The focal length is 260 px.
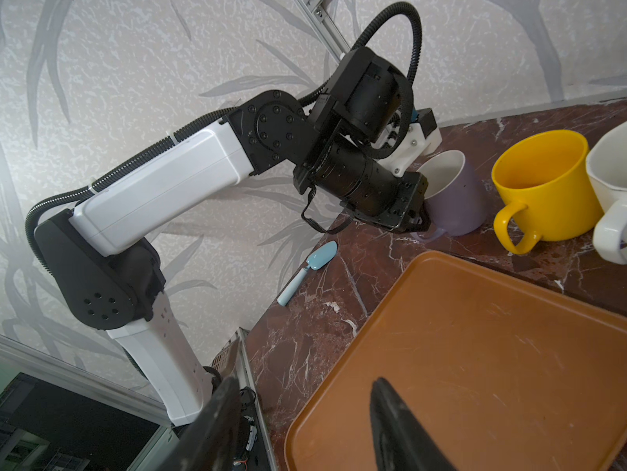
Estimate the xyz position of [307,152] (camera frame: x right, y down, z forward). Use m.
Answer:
(-0.007, -0.074, 0.252)

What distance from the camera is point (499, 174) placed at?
1.104ft

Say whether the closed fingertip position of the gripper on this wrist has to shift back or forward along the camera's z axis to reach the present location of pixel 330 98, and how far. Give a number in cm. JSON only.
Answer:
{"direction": "forward", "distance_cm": 15.7}

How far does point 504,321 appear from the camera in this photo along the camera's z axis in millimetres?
319

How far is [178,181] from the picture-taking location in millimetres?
245

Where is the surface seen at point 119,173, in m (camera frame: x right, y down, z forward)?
(-0.190, -0.057, 0.249)

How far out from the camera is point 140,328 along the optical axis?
299mm

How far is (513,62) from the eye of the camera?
48.5cm

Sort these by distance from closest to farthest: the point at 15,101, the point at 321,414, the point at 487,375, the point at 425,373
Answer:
the point at 487,375, the point at 425,373, the point at 321,414, the point at 15,101

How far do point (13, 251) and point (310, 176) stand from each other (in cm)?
69.4

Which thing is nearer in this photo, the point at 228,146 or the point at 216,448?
the point at 216,448

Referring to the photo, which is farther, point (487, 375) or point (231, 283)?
point (231, 283)

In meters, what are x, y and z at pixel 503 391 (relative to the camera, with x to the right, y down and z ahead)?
(0.195, 0.150, 0.281)

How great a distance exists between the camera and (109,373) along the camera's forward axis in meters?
0.66

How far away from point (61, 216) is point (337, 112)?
270 mm

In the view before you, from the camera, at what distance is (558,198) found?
286 millimetres

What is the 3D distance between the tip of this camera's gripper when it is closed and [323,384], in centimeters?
38.1

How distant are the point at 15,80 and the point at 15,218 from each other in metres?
0.26

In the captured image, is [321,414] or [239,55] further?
[239,55]

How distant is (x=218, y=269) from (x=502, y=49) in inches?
29.47

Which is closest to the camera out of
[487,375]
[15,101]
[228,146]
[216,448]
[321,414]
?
[216,448]

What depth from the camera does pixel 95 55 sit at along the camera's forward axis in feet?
1.72

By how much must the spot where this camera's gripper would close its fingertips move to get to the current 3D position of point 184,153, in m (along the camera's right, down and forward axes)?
(-0.113, -0.121, 0.143)

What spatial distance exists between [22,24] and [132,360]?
24.71 inches

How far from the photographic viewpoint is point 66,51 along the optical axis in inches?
19.87

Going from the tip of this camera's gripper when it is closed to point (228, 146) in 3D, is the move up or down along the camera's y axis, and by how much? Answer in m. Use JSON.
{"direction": "up", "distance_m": 0.128}

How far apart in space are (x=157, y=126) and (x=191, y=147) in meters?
0.47
